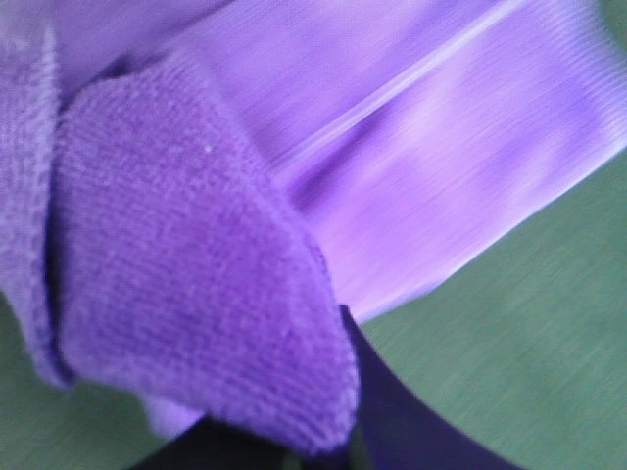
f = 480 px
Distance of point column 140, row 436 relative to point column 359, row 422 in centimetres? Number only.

10.1

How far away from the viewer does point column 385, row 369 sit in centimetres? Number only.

8.7

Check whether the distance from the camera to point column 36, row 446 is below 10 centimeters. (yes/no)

No.

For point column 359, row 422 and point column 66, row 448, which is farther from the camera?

point column 66, row 448

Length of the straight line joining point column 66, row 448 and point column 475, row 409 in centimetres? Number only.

13.0

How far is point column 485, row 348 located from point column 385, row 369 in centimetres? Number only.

9.4

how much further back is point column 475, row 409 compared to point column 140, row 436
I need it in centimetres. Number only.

2.4

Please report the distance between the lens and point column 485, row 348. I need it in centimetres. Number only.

16.7

